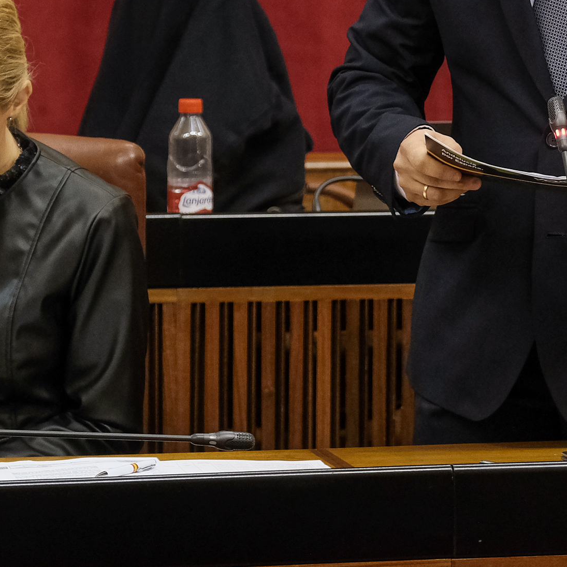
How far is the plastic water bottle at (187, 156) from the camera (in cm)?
723.4
